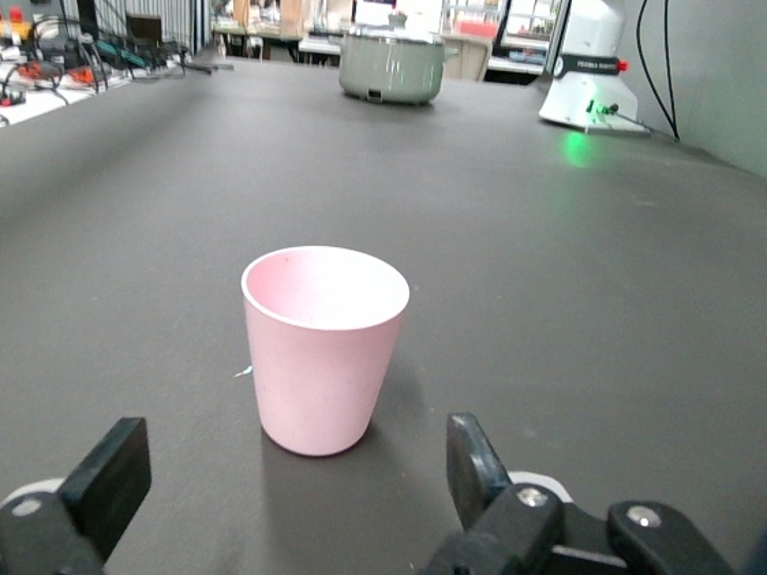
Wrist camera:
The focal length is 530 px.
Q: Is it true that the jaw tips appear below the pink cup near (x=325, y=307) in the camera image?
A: Yes
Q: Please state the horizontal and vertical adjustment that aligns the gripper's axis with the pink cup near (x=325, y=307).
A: Right by 0.2 in and up by 0.9 in
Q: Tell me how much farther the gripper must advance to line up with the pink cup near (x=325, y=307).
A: 4.7 in
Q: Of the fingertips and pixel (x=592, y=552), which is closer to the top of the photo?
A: The fingertips
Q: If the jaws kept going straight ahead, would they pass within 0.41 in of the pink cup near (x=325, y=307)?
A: No
